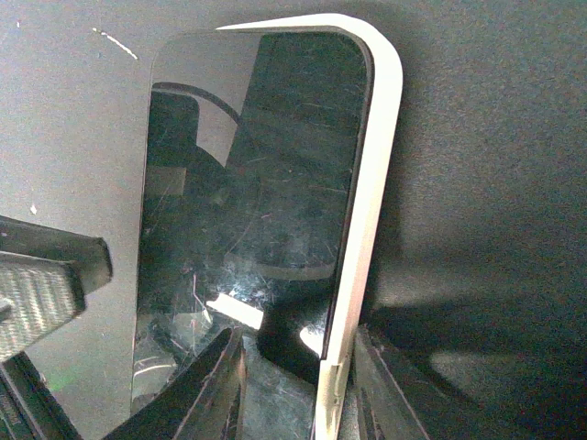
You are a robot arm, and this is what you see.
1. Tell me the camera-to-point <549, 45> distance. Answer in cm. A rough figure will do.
I'd say 7 cm.
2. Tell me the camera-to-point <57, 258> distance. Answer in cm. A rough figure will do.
I'd say 11 cm.
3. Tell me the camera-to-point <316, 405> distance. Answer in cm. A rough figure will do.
I'd say 9 cm.
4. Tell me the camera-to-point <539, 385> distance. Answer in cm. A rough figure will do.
I'd say 7 cm.
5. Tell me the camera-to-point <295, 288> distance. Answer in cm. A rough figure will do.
I'd say 10 cm.
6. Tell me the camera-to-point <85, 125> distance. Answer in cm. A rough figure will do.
I'd say 18 cm.
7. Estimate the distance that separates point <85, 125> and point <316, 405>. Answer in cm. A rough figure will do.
Estimated: 17 cm.
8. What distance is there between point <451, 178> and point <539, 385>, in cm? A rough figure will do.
Roughly 5 cm in a straight line.
